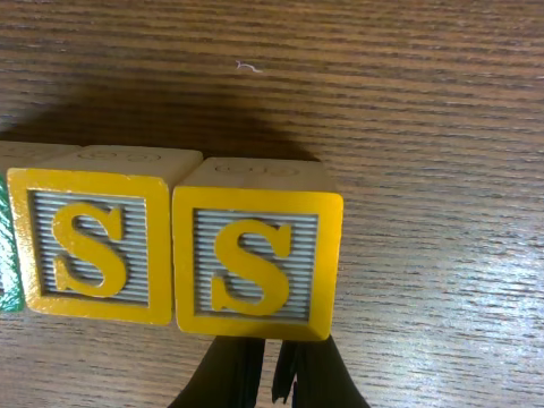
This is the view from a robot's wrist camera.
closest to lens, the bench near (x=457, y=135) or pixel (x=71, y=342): bench near (x=457, y=135)
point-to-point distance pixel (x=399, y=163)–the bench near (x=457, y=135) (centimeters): 1.5
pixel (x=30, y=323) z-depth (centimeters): 10.9
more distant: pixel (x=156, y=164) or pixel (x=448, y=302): pixel (x=448, y=302)
